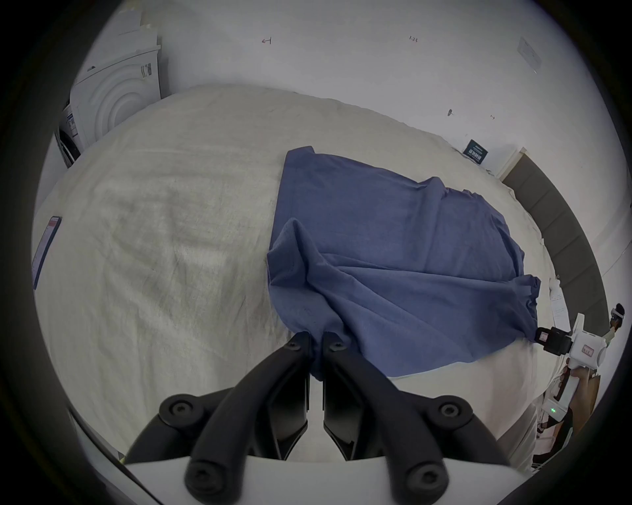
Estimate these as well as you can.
pixel (458, 152) distance from viewpoint:
715 mm
pixel (260, 288) to pixel (332, 262) straight line:
77 mm
pixel (445, 158) z-depth:
529 mm
pixel (332, 262) camera depth:
194 mm
pixel (453, 293)-pixel (260, 288) closer to camera:
pixel (260, 288)
pixel (390, 310) distance from lens:
172 mm
pixel (169, 274) depth:
152 mm
measured distance pixel (453, 293) to pixel (445, 158):
596 mm
